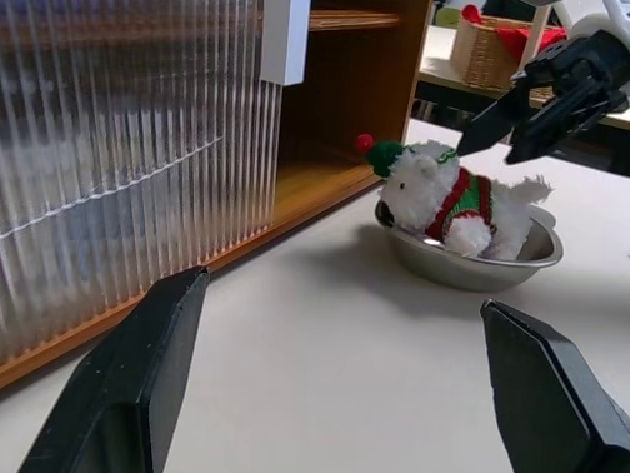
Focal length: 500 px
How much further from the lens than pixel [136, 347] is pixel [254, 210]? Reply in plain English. Compared with pixel [136, 347], pixel [254, 210] is farther from the lens by 28.5cm.
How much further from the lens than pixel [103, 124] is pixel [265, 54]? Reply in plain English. Compared with pixel [103, 124], pixel [265, 54] is farther from the lens by 6.8cm.
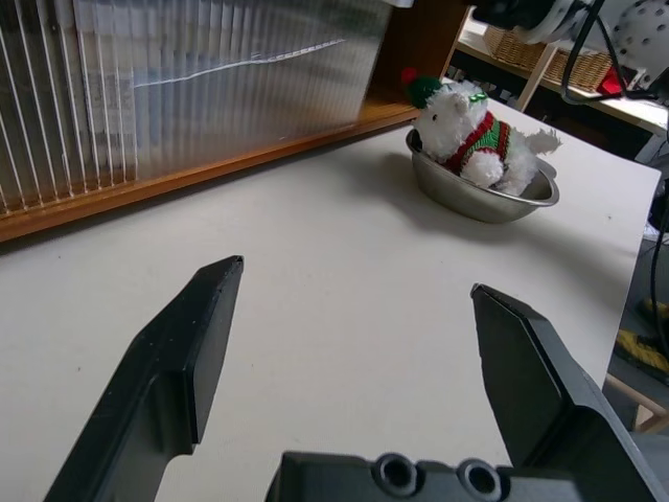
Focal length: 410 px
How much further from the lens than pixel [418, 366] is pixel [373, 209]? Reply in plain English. Compared with pixel [418, 366], pixel [373, 209] is farther from the lens by 11.4cm.
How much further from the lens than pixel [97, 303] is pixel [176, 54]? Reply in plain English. Compared with pixel [97, 303], pixel [176, 54] is farther from the lens by 3.1cm.
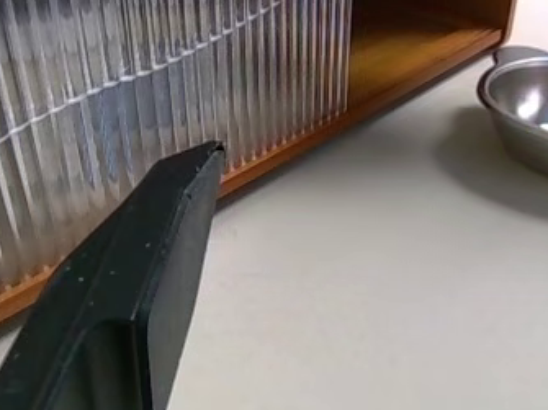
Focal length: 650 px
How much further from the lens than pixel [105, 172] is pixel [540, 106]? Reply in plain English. Compared with pixel [105, 172], pixel [540, 106] is farther from the lens by 12.8cm.
